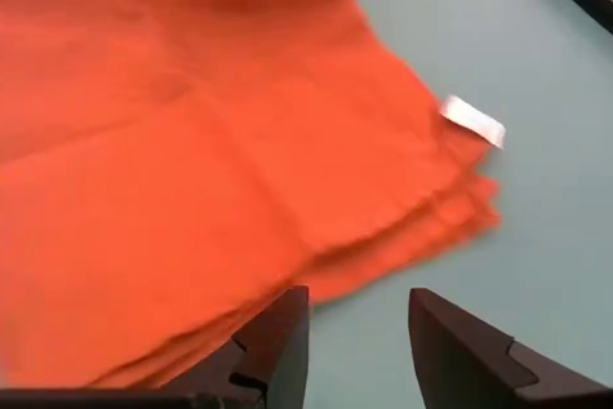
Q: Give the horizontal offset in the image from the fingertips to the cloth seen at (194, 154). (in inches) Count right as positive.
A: -2.9
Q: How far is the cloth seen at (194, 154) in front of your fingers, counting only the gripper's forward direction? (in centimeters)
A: 10.9
